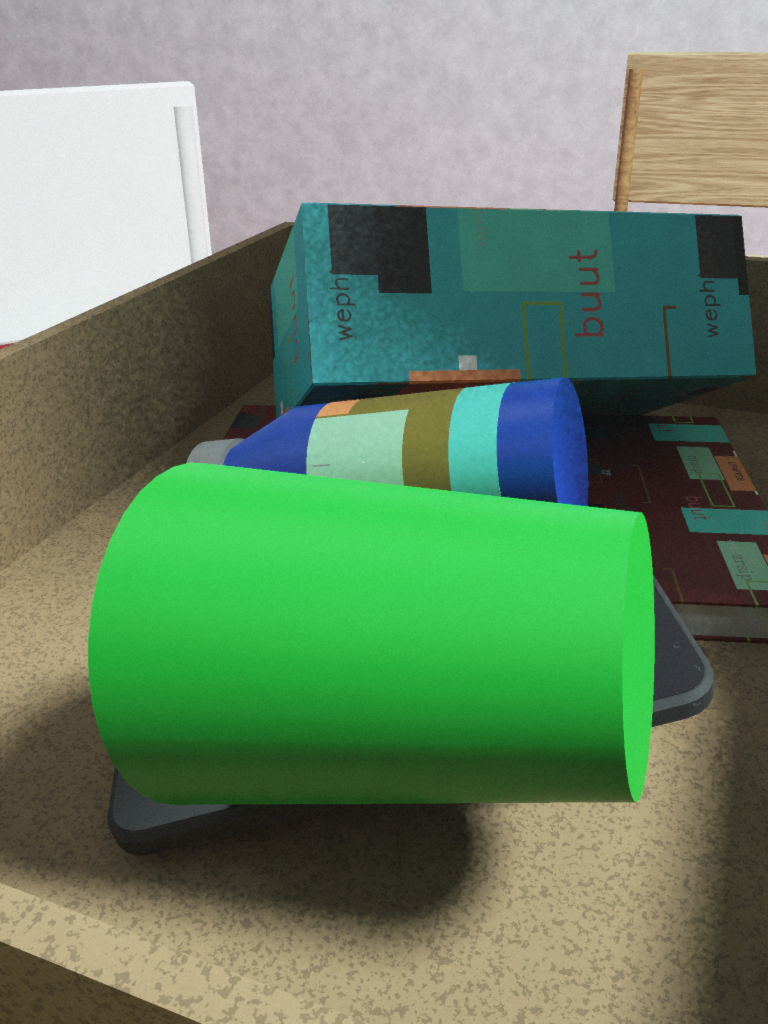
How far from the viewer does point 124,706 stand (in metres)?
0.17

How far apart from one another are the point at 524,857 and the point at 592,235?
0.22m

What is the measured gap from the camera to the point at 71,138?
125.9 centimetres

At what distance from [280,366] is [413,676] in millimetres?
240

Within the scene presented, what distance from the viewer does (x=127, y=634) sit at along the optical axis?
16.9 cm

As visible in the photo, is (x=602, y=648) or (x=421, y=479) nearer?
(x=602, y=648)

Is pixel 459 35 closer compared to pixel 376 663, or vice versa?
pixel 376 663

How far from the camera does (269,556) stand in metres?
0.17

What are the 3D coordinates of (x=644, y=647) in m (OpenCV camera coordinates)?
(0.050, 0.026, 0.176)

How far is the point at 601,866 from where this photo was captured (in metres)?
0.21

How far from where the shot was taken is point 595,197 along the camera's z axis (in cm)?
335.8

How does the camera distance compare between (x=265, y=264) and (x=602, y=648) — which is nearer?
(x=602, y=648)

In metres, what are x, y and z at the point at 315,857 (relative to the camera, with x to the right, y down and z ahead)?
(-0.016, 0.082, 0.216)

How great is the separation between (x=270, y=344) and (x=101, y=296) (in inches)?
38.78

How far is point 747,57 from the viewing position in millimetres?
1783

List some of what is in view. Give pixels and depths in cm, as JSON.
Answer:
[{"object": "cup", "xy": [371, 644], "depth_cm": 15.7}]

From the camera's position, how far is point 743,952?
0.19 metres

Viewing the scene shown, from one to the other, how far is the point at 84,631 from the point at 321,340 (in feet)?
0.40
